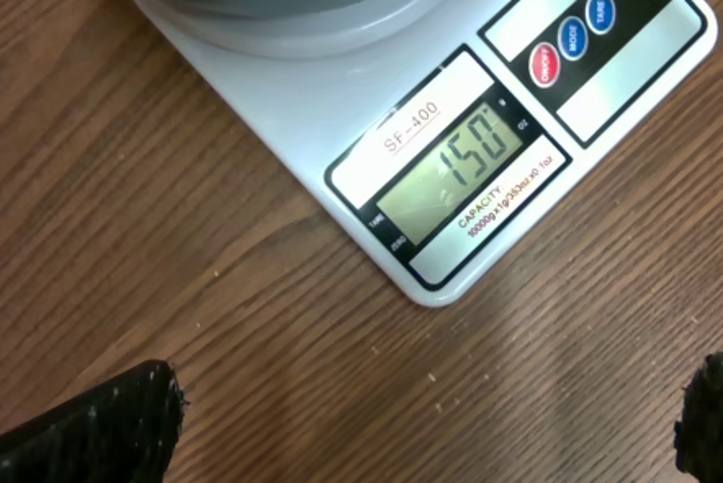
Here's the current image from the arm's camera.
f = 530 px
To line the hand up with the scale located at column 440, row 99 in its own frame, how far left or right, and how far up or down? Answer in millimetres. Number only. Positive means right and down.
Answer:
[1, -25]
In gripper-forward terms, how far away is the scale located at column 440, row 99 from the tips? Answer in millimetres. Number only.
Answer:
107
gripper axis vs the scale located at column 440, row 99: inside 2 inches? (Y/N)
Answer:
Y.
